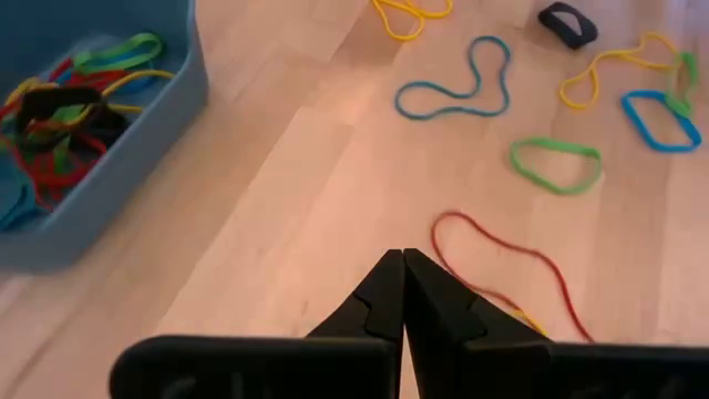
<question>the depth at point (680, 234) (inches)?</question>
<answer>Approximately 10.1 in</answer>
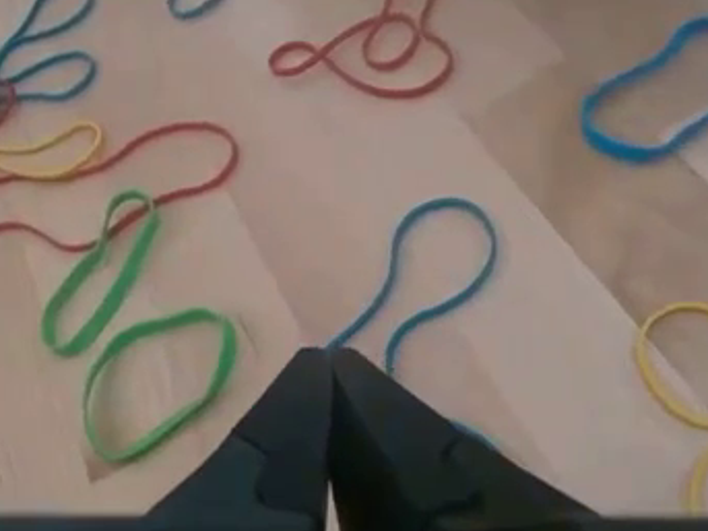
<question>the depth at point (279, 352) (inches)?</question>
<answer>Approximately 9.2 in</answer>
